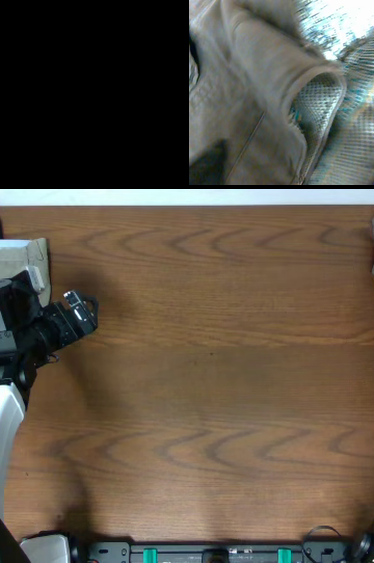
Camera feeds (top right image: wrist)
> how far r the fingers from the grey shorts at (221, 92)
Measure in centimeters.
The fingertips are 6.0 centimetres from the grey shorts at (221, 92).
